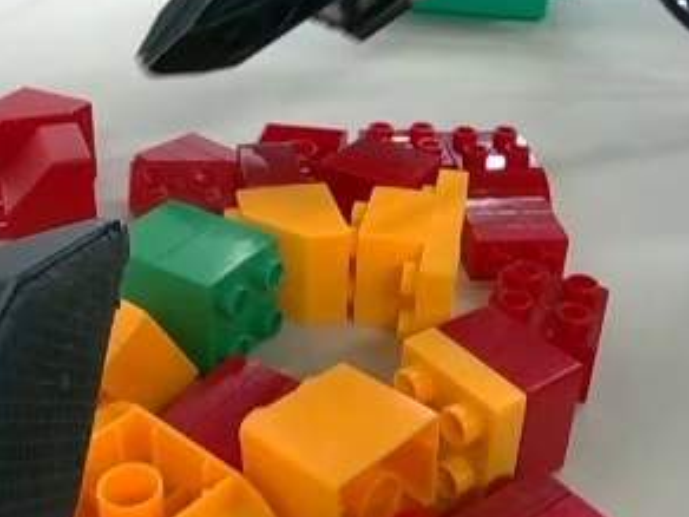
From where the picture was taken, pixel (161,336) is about 228 mm away.
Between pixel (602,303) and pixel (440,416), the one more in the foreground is pixel (440,416).
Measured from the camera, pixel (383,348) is 274 mm away.
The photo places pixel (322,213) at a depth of 279 mm.
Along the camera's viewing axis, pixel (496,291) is 258 mm out.
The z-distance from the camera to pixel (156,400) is 230 mm.
